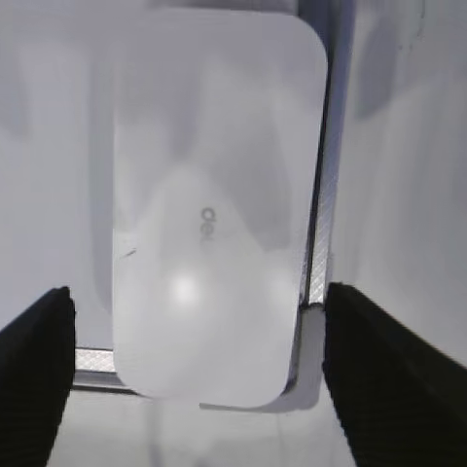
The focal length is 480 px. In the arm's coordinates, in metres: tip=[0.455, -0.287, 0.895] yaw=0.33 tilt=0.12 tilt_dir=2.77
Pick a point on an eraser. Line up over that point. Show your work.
Eraser: pixel (213, 204)
Spot straight below the gripper: (206, 247)
Error right in the picture ~ 0.002 m
Error up in the picture ~ 0.014 m
Picture right, in the arm's axes = (cos(yaw), sin(yaw)) = (cos(0.33), sin(0.33)) = (0.946, 0.324)
Picture up, in the arm's axes = (-sin(yaw), cos(yaw)) = (-0.324, 0.946)
Move = error right * picture right + error up * picture up = 0.002 * (0.946, 0.324) + 0.014 * (-0.324, 0.946) = (-0.003, 0.014) m
Goal = tip + move = (0.455, -0.287) + (-0.003, 0.014) = (0.452, -0.273) m
Length of the move = sqrt((-0.003)**2 + 0.014**2) = 0.014 m
Lined up already (within 0.02 m)? 0.014 < 0.02, so yes
